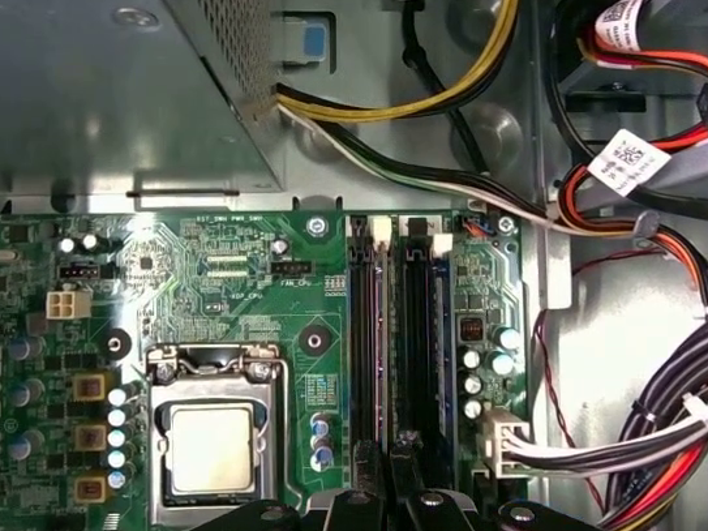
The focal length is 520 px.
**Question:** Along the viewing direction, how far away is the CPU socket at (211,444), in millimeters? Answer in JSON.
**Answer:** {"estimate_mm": 187}

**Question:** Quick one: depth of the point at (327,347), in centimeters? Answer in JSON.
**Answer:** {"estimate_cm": 19.5}

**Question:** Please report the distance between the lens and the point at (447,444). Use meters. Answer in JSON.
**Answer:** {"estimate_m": 0.182}

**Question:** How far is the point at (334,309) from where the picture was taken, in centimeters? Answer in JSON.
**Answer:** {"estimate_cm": 19.6}

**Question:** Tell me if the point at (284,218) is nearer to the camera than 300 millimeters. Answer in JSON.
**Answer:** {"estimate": true}

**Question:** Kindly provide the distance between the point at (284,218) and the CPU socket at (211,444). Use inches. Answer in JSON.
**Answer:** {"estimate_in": 3.4}

